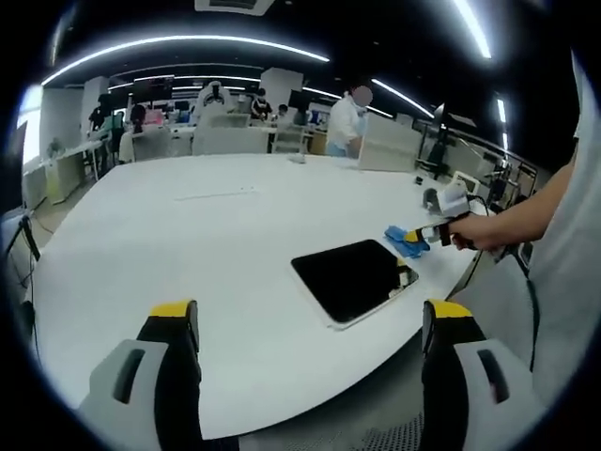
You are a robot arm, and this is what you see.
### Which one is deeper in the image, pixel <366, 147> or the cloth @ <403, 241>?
pixel <366, 147>

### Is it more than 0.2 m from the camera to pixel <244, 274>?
yes

